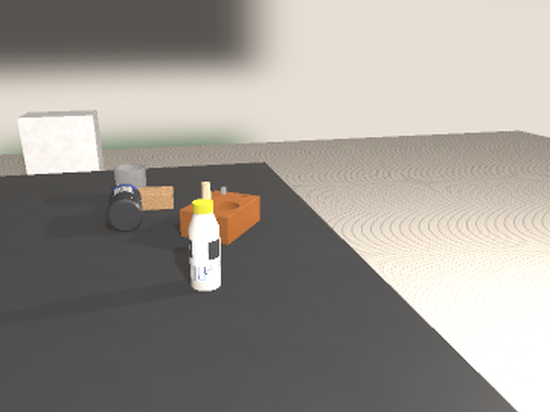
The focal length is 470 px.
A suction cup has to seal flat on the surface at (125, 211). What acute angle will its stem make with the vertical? 89°
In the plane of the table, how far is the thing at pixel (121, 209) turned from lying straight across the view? 73°
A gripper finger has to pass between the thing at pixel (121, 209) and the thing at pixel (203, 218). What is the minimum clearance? 9 inches
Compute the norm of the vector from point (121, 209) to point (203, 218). 12 inches
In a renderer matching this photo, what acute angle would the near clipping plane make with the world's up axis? 18°
